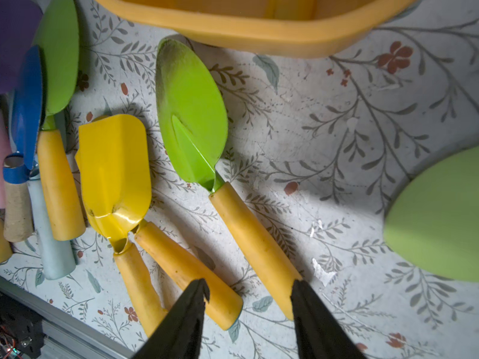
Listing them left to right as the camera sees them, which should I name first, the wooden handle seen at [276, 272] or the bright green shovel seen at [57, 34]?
the bright green shovel

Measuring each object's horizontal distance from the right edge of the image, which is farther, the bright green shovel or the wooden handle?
the bright green shovel

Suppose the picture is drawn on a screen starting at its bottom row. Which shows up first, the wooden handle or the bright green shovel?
the wooden handle

